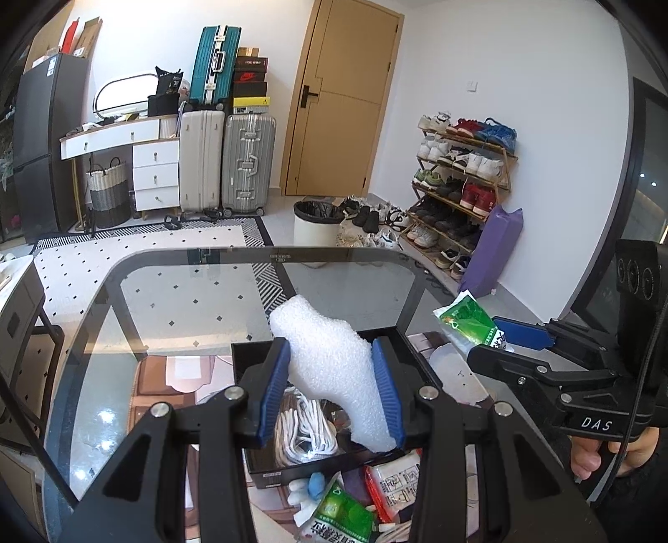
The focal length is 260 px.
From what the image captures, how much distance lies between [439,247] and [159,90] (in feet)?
7.388

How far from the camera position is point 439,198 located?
1.518 m

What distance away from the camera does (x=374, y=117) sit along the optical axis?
214.2 cm

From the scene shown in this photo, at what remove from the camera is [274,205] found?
2.029 meters

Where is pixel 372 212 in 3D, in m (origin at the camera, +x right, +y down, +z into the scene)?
(0.306, -0.498, 1.913)

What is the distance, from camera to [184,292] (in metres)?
0.366

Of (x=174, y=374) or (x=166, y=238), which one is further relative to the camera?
(x=166, y=238)

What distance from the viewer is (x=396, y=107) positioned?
200.0 centimetres

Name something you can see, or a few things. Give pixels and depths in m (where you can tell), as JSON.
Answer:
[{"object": "green packet", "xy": [467, 321], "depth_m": 0.151}, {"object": "coiled white cable", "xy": [304, 430]}, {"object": "black box", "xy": [301, 469], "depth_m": 0.140}]

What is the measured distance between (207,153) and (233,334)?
1.552 m

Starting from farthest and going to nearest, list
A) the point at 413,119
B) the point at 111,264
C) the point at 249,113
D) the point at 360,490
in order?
the point at 413,119
the point at 249,113
the point at 111,264
the point at 360,490

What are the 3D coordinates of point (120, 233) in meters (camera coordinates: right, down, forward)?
(-1.414, -0.295, 1.267)

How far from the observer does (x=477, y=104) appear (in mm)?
1274

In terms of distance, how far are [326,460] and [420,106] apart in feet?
7.816

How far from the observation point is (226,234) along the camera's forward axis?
4.852 ft

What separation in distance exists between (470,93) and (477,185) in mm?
786

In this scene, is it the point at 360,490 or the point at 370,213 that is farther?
the point at 370,213

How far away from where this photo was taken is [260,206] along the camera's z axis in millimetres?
1779
